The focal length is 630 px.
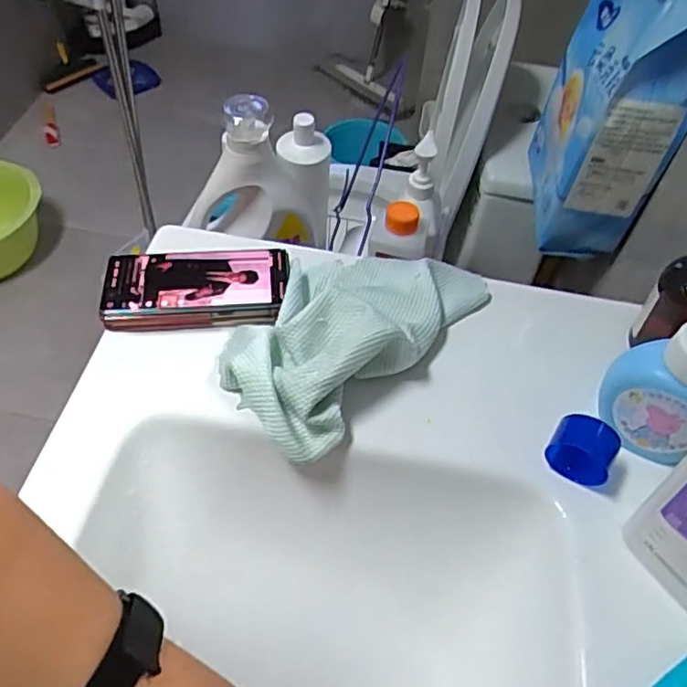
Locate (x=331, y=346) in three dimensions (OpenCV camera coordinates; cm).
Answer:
(-1.0, 0.2, 48.3)

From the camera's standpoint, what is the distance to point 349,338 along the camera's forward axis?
47.7 centimetres

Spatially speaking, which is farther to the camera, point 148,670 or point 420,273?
point 420,273

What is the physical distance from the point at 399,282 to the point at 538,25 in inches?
41.89

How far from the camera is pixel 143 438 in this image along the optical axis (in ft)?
1.59

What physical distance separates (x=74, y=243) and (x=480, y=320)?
146.5cm

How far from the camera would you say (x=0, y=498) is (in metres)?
0.28

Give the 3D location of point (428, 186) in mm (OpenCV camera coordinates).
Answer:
(108, -200, 800)

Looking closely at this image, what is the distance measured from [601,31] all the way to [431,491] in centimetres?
58.9

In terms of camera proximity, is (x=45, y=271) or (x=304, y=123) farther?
(x=45, y=271)

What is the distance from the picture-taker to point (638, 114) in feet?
2.14

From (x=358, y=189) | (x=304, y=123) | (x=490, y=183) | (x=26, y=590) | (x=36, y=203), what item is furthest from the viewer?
(x=36, y=203)

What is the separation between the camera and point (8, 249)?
161.8 cm

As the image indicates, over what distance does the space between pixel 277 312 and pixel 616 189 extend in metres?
0.45

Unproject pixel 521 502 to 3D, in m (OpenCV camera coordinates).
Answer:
(0.134, 0.119, 0.472)

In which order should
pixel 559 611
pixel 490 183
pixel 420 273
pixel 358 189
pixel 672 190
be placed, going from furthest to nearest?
pixel 358 189, pixel 490 183, pixel 672 190, pixel 420 273, pixel 559 611

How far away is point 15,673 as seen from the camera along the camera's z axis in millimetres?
257

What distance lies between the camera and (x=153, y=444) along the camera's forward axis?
1.603ft

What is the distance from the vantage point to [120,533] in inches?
19.68

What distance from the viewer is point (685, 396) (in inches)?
17.02

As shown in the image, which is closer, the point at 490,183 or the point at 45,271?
the point at 490,183

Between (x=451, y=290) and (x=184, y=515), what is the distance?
304mm

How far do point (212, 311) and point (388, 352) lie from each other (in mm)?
154
